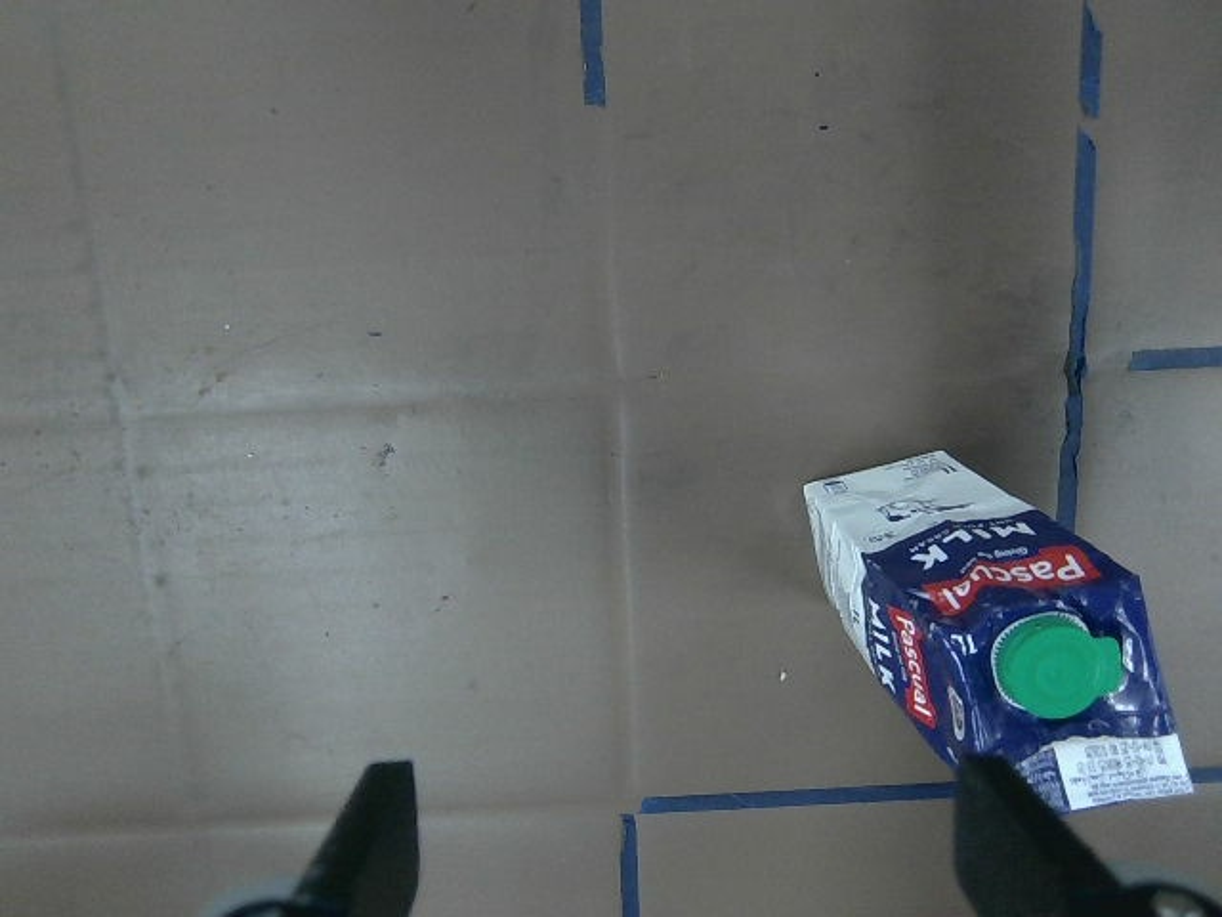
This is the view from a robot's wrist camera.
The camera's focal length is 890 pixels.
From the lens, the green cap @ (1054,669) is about 277 mm away.
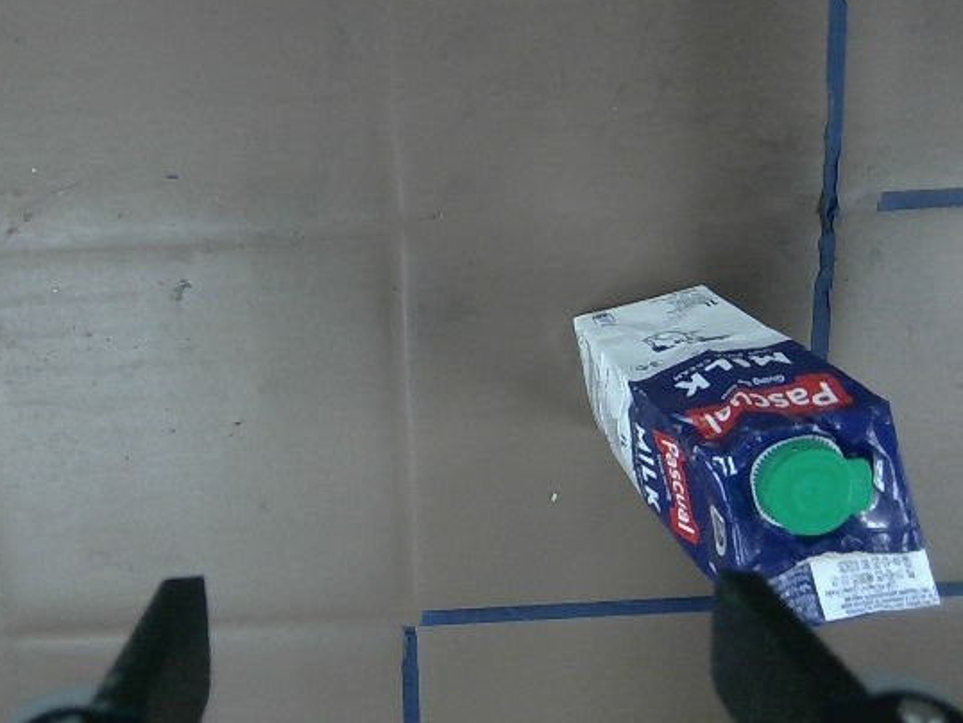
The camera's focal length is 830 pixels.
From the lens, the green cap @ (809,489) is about 277 mm away.
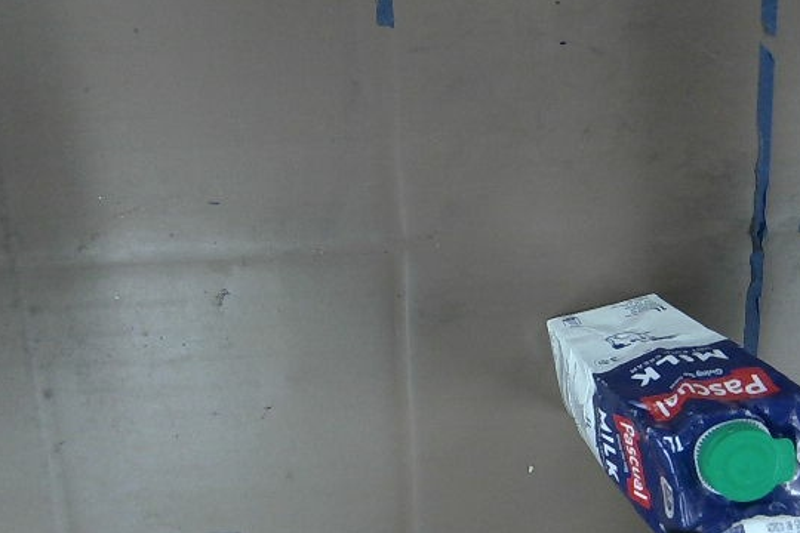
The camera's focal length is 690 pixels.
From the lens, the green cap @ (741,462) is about 277 mm away.
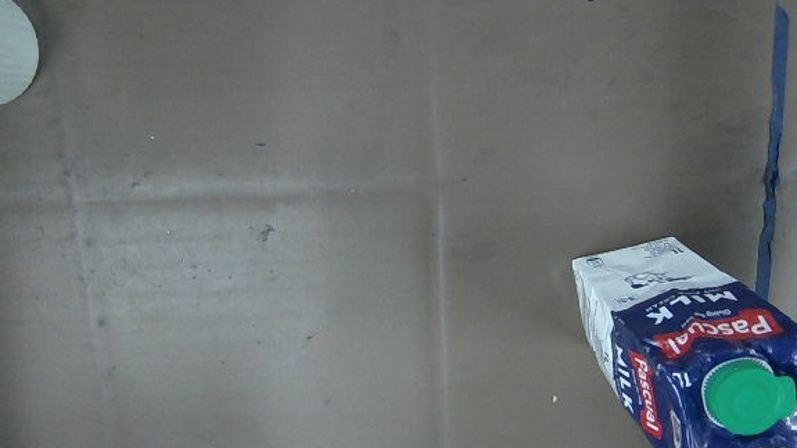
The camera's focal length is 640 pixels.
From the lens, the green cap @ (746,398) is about 276 mm away.
